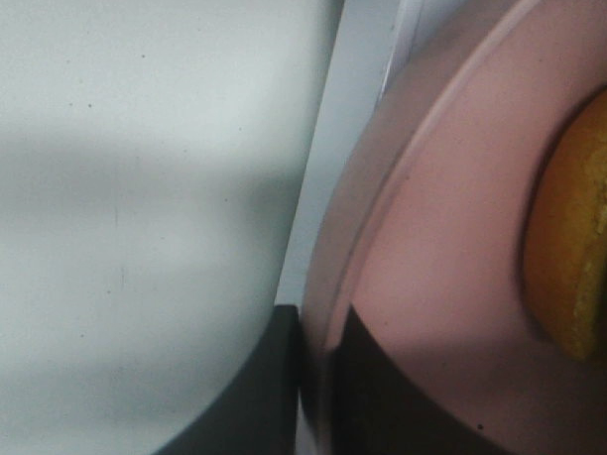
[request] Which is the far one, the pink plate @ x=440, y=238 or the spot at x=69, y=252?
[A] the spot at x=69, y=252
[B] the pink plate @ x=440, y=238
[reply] [A] the spot at x=69, y=252
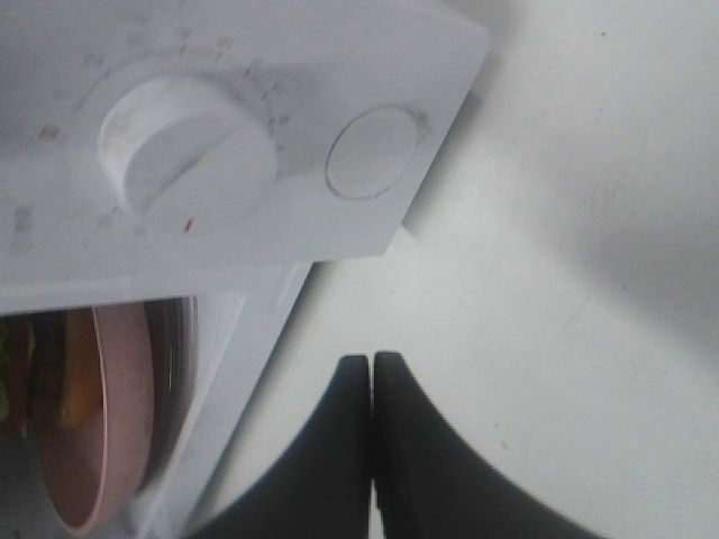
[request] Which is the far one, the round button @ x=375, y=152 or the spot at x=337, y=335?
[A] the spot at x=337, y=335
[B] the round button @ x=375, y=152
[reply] [A] the spot at x=337, y=335
